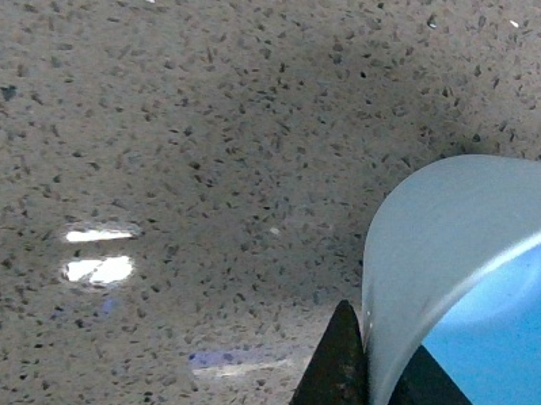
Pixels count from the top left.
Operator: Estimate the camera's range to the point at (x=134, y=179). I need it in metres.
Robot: 0.148 metres
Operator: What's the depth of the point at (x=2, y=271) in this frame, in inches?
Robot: 5.7 inches
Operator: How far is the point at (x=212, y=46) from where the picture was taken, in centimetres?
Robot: 14.6 centimetres
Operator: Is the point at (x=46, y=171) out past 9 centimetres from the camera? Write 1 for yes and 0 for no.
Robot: 1
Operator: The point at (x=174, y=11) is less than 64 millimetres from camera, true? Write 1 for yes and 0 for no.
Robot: 0
